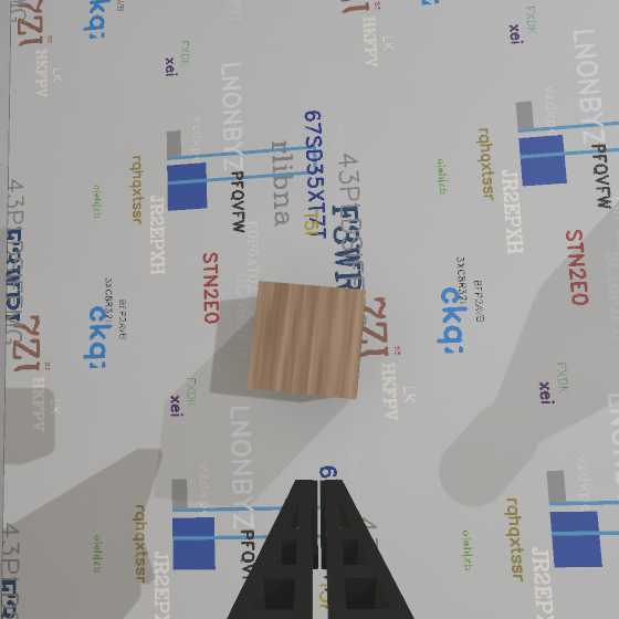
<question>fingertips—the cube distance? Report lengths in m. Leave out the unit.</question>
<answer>0.124</answer>
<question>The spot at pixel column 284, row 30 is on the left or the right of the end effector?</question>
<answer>left</answer>
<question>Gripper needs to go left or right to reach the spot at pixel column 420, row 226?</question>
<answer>right</answer>
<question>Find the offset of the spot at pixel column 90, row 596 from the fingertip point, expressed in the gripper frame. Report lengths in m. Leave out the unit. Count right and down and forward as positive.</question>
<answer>[-0.127, 0.171, 0.112]</answer>
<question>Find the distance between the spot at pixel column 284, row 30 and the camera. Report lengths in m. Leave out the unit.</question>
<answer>0.329</answer>
